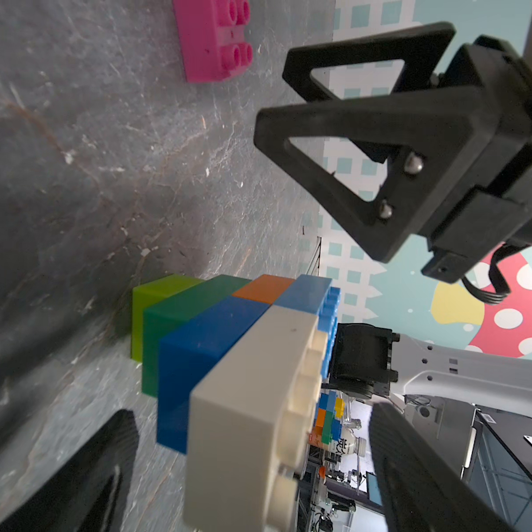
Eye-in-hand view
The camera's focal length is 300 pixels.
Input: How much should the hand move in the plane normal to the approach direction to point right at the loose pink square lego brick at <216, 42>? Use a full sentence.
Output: The sideways and vertical offset from the gripper's axis to the loose pink square lego brick at <216, 42> is 0.015 m left and 0.108 m up.
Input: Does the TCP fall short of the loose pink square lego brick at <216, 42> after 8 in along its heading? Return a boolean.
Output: false
